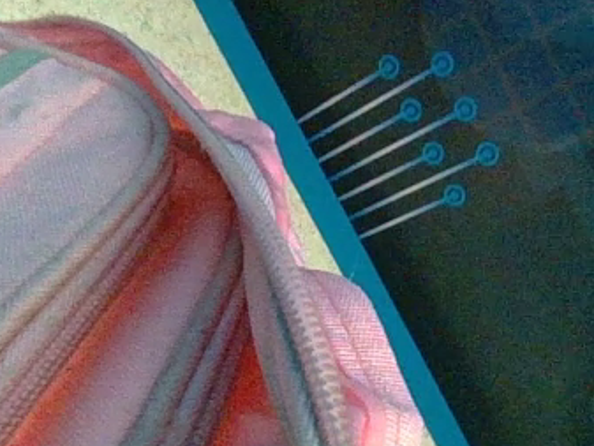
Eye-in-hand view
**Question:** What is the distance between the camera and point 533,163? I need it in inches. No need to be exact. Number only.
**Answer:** 20

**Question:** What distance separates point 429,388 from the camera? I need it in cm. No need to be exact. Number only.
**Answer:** 59

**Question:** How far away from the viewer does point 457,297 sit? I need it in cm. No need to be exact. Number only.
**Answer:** 56

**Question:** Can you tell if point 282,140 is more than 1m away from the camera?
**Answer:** No

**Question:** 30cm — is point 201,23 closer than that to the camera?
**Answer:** No

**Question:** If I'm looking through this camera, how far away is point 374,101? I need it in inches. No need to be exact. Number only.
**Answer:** 22

